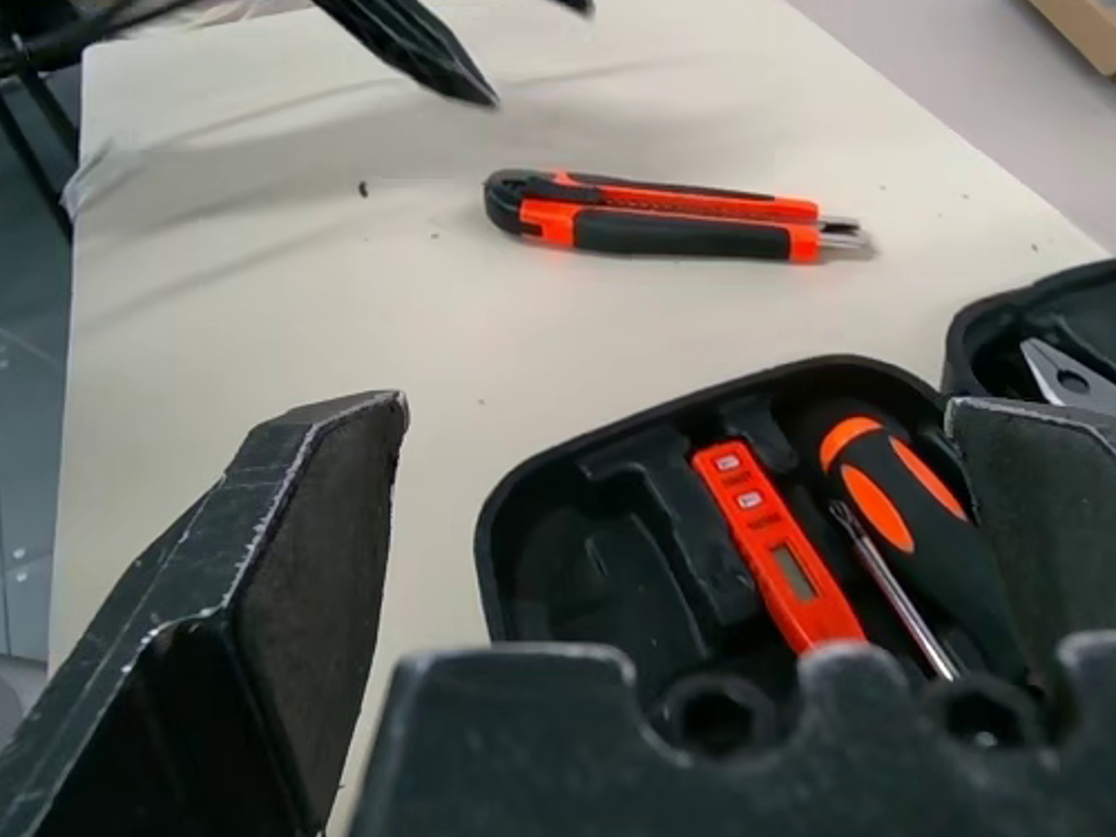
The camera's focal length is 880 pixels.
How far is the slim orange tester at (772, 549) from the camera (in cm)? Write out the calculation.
True span: about 1.8 cm
Edges: (748, 564), (804, 531)
Span in pixels = sqrt((804 - 748)^2 + (564 - 531)^2) = 65 px
Distance = focal length * true span / span in pixels = 880 * 1.8 / 65 = 24.4 cm
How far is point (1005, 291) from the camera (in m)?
0.312
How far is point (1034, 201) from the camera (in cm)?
34.9
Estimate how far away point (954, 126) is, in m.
0.398
